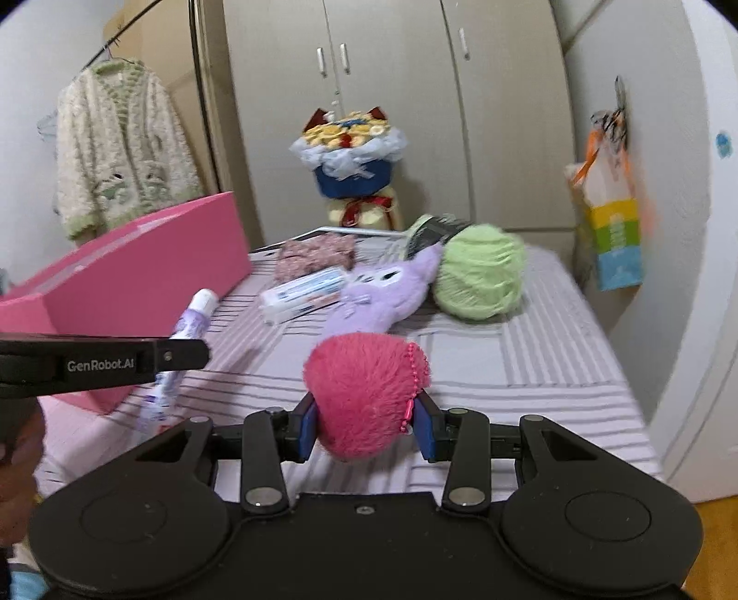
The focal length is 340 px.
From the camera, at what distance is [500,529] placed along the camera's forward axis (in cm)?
4.7

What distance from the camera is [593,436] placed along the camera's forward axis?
0.489ft

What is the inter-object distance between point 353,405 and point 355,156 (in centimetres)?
72.2

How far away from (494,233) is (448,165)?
814 millimetres

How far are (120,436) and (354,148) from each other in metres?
0.726

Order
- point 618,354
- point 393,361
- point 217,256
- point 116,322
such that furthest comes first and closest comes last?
point 618,354, point 217,256, point 116,322, point 393,361

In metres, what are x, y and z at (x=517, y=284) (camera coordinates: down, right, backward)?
(-0.028, 0.118, -0.246)

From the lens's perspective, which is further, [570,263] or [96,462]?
[570,263]

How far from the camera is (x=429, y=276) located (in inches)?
10.10

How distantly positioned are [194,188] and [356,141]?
2.384 feet

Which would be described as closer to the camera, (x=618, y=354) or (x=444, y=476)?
(x=444, y=476)

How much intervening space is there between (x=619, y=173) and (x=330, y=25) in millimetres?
909

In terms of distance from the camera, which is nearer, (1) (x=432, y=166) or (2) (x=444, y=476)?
(2) (x=444, y=476)

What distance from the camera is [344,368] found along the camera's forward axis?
0.441 feet

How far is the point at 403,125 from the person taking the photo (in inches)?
35.57

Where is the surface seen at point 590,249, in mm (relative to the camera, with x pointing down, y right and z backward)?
(-153, 492, -622)

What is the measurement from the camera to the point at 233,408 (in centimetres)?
21.3

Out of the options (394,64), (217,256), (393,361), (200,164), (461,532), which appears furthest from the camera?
(200,164)

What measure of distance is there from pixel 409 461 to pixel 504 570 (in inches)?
4.98

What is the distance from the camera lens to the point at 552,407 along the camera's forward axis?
176 mm

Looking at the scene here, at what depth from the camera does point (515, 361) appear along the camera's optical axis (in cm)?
21.9

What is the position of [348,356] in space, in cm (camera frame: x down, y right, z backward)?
(1.5, -0.7, -13.8)

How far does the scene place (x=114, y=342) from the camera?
0.113 m
